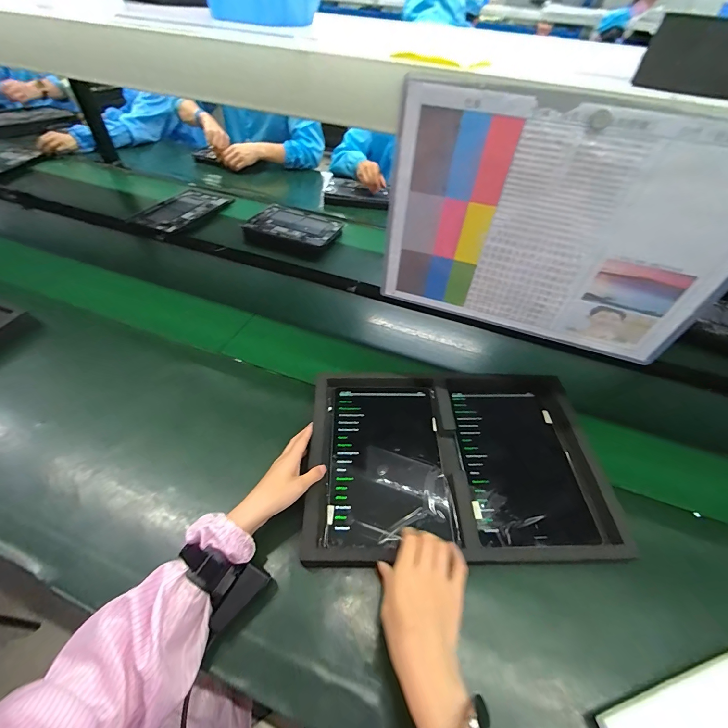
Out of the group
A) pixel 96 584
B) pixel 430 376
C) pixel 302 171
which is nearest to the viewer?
pixel 96 584

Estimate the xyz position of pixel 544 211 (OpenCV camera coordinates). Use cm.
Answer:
(16.2, -13.7, 30.8)

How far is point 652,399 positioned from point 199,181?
4.832 ft

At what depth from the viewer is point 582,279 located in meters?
0.336

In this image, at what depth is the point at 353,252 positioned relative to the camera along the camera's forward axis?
983 mm

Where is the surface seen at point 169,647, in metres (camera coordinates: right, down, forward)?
(-0.190, 0.278, 0.336)

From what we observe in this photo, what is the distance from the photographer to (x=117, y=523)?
0.473 metres

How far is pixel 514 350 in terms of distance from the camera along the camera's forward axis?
753mm

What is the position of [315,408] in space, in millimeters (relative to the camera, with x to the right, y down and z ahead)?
(-81, 74, 570)

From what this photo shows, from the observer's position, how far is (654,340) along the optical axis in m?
0.354

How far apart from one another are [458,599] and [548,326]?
1.011 feet

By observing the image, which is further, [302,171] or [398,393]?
[302,171]

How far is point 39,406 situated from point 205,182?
0.983 meters

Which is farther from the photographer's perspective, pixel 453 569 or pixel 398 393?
pixel 398 393

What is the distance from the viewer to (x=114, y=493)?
48.9 cm

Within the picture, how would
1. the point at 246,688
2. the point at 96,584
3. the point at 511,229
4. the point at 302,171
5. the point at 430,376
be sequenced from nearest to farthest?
the point at 511,229
the point at 246,688
the point at 96,584
the point at 430,376
the point at 302,171

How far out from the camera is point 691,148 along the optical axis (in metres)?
0.246

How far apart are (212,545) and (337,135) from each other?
4.941 feet

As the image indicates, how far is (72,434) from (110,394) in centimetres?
8.5

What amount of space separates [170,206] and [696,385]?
141.7cm

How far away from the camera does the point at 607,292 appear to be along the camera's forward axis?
0.337 meters

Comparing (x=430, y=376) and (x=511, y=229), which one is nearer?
(x=511, y=229)

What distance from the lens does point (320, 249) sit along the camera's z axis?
976 millimetres
